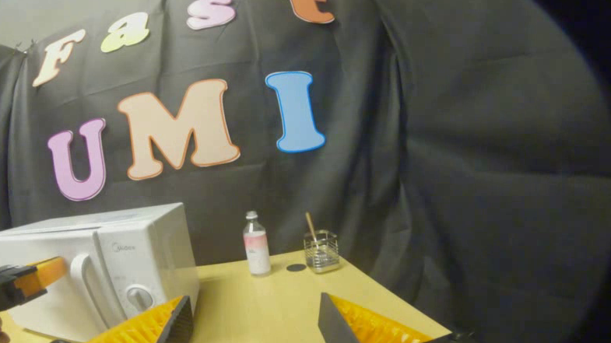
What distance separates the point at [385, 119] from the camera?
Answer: 0.839m.
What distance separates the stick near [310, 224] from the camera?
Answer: 0.684m.
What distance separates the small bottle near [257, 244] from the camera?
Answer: 0.600m.
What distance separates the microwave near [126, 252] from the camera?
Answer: 0.243m.
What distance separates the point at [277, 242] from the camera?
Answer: 0.758m.
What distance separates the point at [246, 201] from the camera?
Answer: 0.731m.
